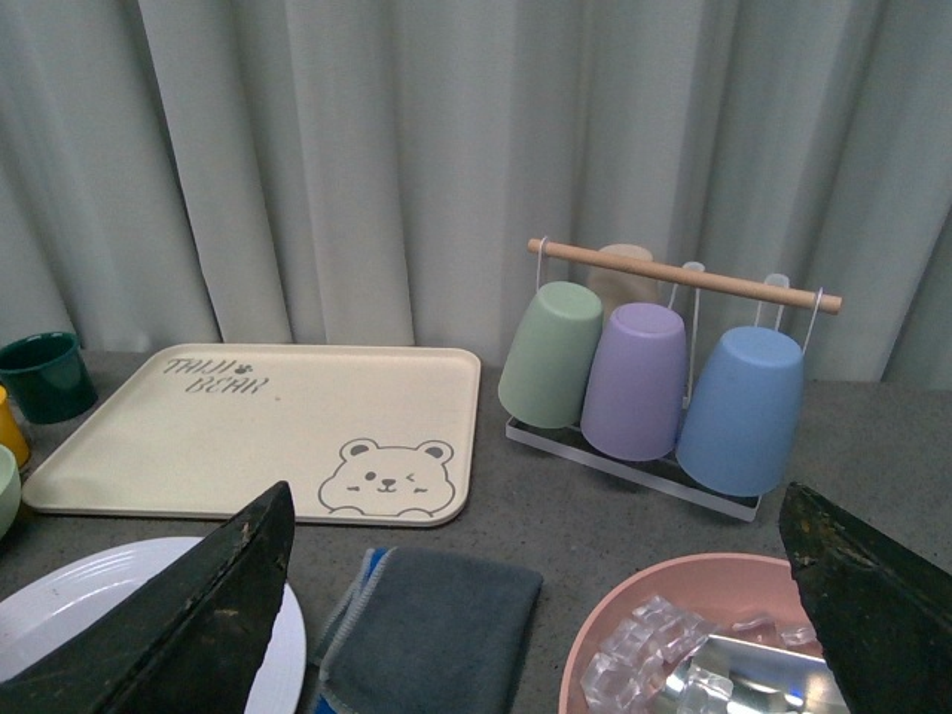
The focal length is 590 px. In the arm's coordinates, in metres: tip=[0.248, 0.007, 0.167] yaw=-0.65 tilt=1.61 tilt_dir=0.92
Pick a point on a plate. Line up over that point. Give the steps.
Plate: at (89, 585)
Going straight down, the gripper lands: below the image
Gap right in the image ≈ -0.280 m
Gap up in the image ≈ 0.206 m
Image right, in the arm's axes = (cos(yaw), sin(yaw)) = (cos(-0.65), sin(-0.65)) = (0.796, -0.605)
Image up, in the arm's axes = (-sin(yaw), cos(yaw)) = (0.605, 0.796)
Move = gap right × image right + gap up × image up = -0.280 × (0.796, -0.605) + 0.206 × (0.605, 0.796) = (-0.098, 0.333) m
Goal = tip + move = (0.248, 0.007) + (-0.098, 0.333) = (0.150, 0.340) m
Length of the move = √((-0.098)² + 0.333²) = 0.347 m
Lined up to begin with (within 0.02 m)? 0.347 ≥ 0.02, so no
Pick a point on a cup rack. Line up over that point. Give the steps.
Cup rack: at (699, 278)
Going straight down, the gripper lands: below the image
Gap right in the image ≈ 0.167 m
Gap up in the image ≈ 0.375 m
Image right, in the arm's axes = (cos(yaw), sin(yaw)) = (cos(-0.65), sin(-0.65)) = (0.796, -0.605)
Image up, in the arm's axes = (-sin(yaw), cos(yaw)) = (0.605, 0.796)
Move = gap right × image right + gap up × image up = 0.167 × (0.796, -0.605) + 0.375 × (0.605, 0.796) = (0.360, 0.197) m
Goal = tip + move = (0.248, 0.007) + (0.360, 0.197) = (0.608, 0.204) m
Length of the move = √(0.360² + 0.197²) = 0.410 m
Lined up to begin with (within 0.02 m)? 0.410 ≥ 0.02, so no
